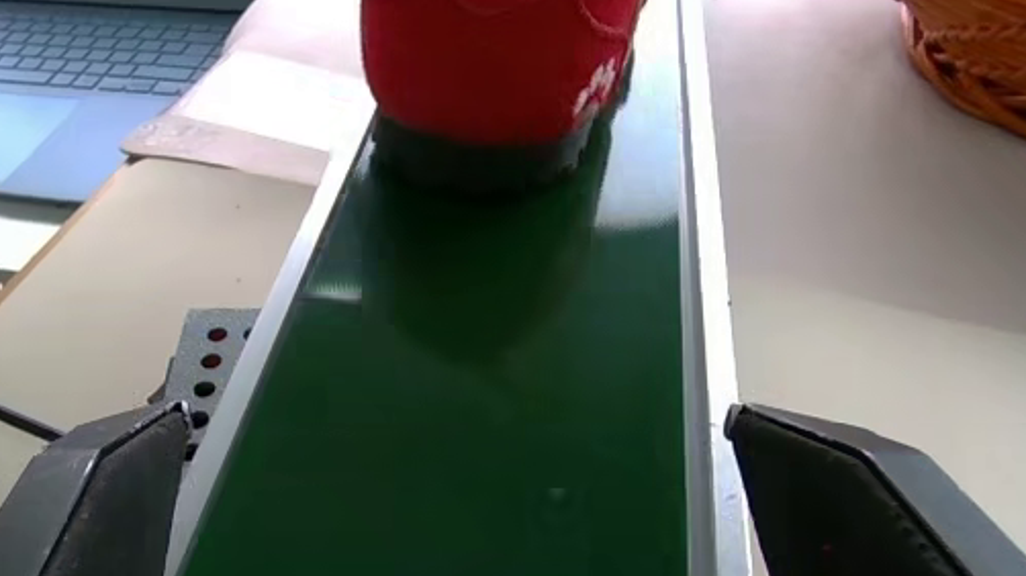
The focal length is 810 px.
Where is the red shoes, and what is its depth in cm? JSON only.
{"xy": [503, 3], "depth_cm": 15.6}
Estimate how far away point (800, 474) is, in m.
0.087
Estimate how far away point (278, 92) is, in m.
0.355
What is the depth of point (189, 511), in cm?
13.3
